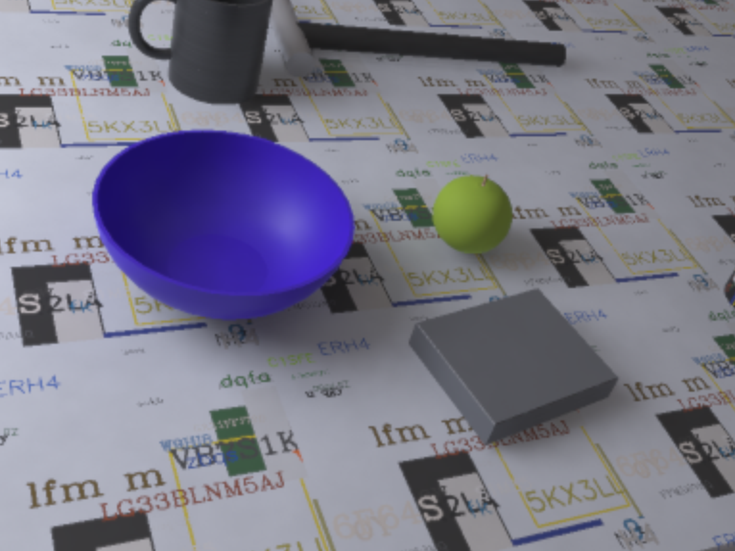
(1) Depth reading at the bowl at [221, 221]? Reply in plain English.
Solution: By my estimate, the bowl at [221, 221] is 723 mm from the camera.
(2) Say how far the box at [511, 363] is from the bowl at [221, 221]. Reply in plain English.
Solution: As the crow flies, the box at [511, 363] to the bowl at [221, 221] is 237 mm.
(3) Checking: how far is the hammer at [396, 43] from my camera right now? Reply in plain English.
Solution: The estimated depth of the hammer at [396, 43] from the camera is 960 mm.
(4) Who's closer to the camera, the spot at [112, 467] or the box at [511, 363]? Reply in plain English.
Solution: Comparing the spot at [112, 467] and the box at [511, 363], the smaller distance from the camera belongs to the spot at [112, 467].
(5) Could you estimate how far the spot at [219, 93] is from the camera? Reply in plain English.
Solution: In this image, the depth of the spot at [219, 93] is roughly 838 mm.
(6) How far is the spot at [338, 359] from where the picture was taken? Reply in plain English.
Solution: The depth of the spot at [338, 359] is 655 mm.
